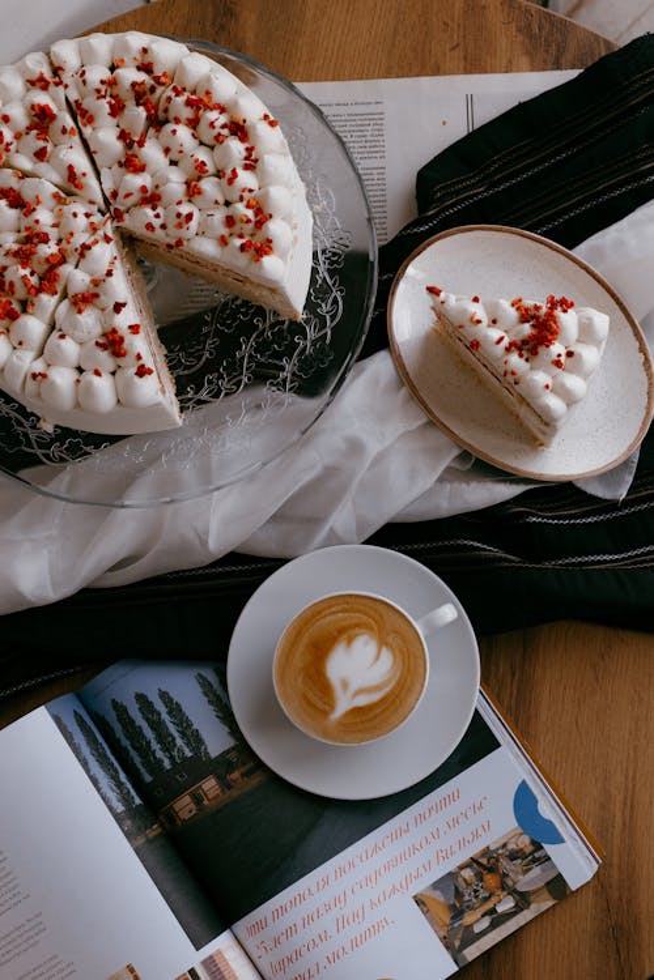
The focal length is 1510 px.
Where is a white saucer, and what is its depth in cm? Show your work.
Pixel: (387, 751)
Edges: (298, 558), (403, 788)
Size in the image = sqrt((403 - 298)^2 + (788 - 558)^2) = 253 px
True size: about 15.1 cm
Depth = focal length * true size / size in the image = 1510 * 15.1 / 253 = 90.1 cm
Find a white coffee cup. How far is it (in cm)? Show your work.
Pixel: (355, 665)
Edges: (281, 708), (454, 606)
Size in the image = sqrt((454 - 281)^2 + (708 - 606)^2) = 201 px
True size: about 11.6 cm
Depth = focal length * true size / size in the image = 1510 * 11.6 / 201 = 87.1 cm
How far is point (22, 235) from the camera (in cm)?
84.3
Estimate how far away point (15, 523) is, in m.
0.917
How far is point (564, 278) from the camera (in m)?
0.936
